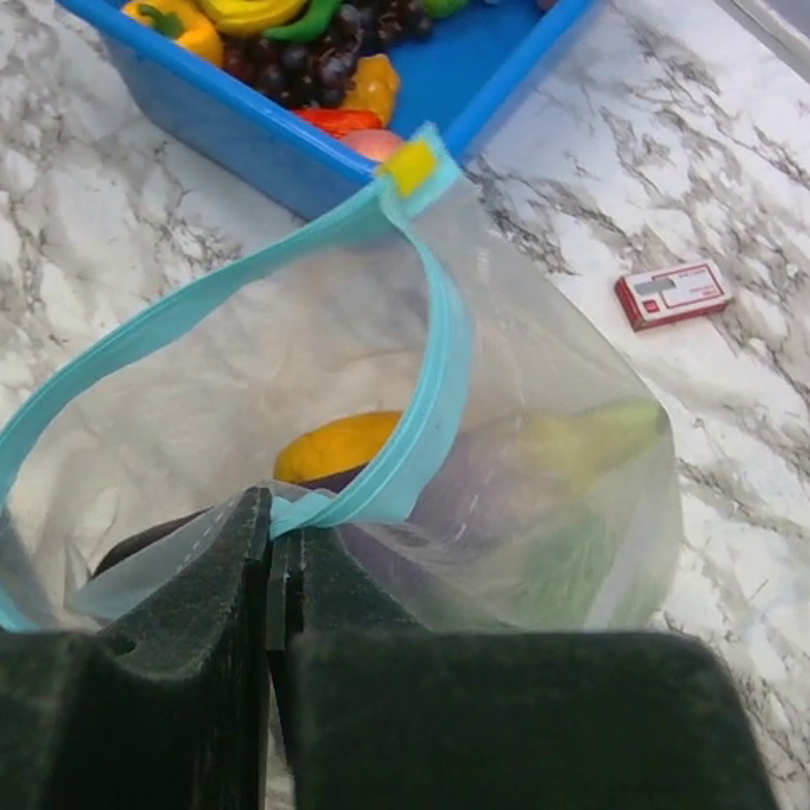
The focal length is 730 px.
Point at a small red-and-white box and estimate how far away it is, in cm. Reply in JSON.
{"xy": [665, 296], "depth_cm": 50.3}
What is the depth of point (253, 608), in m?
0.08
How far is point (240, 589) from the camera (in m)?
0.09
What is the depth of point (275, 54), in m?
0.52
